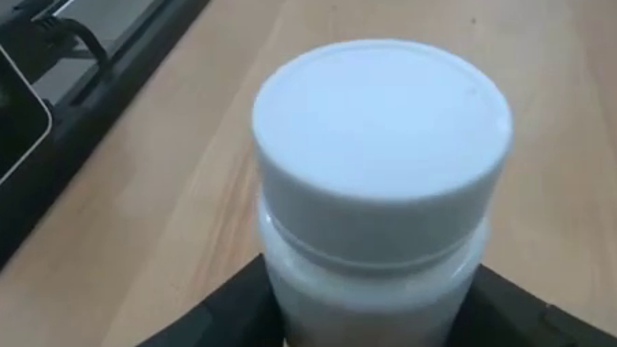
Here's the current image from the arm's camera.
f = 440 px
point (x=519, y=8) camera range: 216 mm
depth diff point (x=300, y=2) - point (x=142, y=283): 117 mm
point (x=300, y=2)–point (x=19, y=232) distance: 174 mm
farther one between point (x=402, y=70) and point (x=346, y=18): point (x=346, y=18)
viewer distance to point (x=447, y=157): 53 mm
